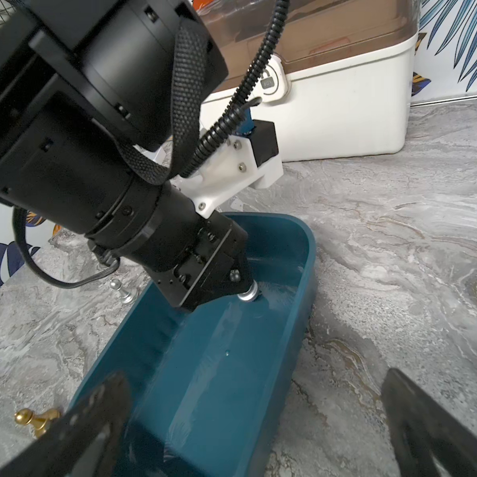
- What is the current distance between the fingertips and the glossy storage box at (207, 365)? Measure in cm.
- 19.2 cm
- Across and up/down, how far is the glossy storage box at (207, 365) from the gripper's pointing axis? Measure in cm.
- left: 5.2 cm, then down: 14.0 cm
